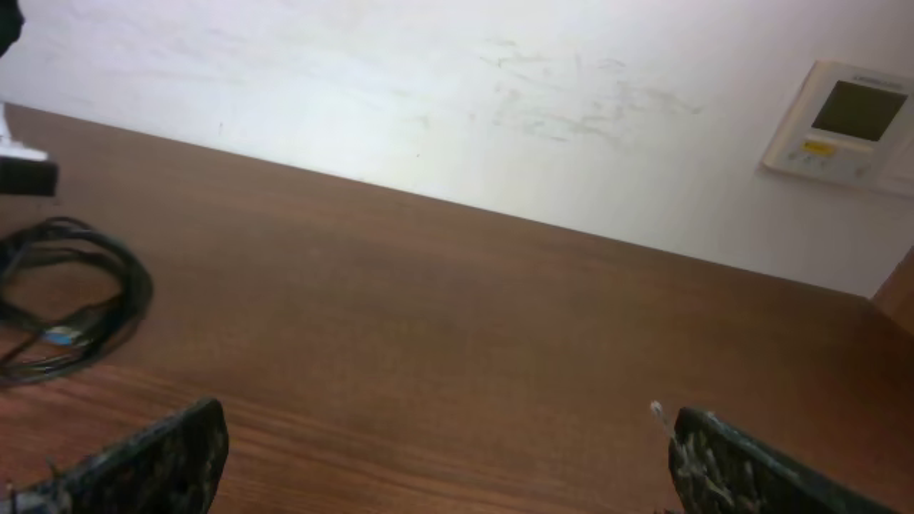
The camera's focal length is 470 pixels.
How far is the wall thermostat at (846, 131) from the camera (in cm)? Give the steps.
True size: about 12.8 cm
Edge pixels: (837, 181), (859, 69)
Apparent size = sqrt((859 - 837)^2 + (181 - 69)^2) = 114 px
Depth = focal length * true size / apparent size = 470 * 12.8 / 114 = 52.8 cm
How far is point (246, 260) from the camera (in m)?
0.418
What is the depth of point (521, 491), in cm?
27.3
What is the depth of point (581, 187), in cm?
60.8
